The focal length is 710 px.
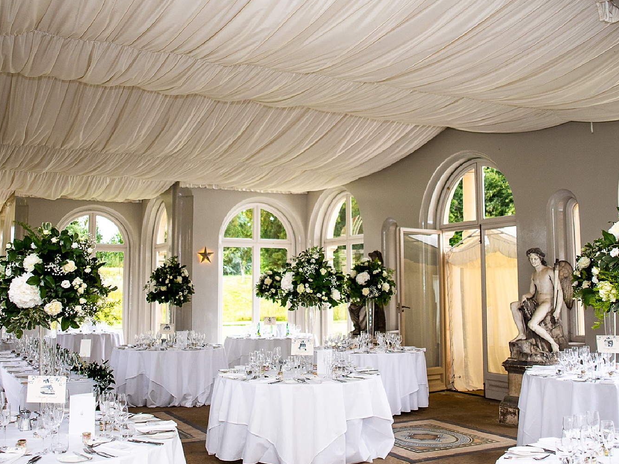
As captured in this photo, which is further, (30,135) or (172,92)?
(30,135)

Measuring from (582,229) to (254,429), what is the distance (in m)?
4.94

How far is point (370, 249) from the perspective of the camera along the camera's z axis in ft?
40.5

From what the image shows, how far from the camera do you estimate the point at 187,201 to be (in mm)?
13958

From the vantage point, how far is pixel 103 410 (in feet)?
12.8

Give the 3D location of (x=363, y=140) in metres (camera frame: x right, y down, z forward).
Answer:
(0.81, -1.37, 10.50)

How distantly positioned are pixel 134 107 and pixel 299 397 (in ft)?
14.1

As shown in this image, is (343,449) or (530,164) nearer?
(343,449)

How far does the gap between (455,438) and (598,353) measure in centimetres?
174

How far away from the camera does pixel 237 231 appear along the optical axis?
14838 millimetres

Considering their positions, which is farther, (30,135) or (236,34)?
(30,135)

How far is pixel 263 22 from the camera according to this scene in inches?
196

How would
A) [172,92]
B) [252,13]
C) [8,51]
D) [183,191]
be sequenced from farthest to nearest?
[183,191] > [172,92] > [8,51] > [252,13]

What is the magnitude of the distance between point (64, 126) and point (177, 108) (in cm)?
146

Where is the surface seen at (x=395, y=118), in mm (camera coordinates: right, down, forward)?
(1019, -1344, 8274)

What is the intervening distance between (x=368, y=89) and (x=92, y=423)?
437 centimetres

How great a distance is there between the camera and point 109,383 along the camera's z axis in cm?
681

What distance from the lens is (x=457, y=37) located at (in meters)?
5.36

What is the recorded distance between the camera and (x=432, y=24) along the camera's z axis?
514cm

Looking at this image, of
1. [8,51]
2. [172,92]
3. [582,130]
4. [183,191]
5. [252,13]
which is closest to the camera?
[252,13]

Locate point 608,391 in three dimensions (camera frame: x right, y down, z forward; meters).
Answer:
(2.32, 1.24, 5.49)

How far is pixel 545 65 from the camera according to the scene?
5953 mm

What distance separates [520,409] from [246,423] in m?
2.41
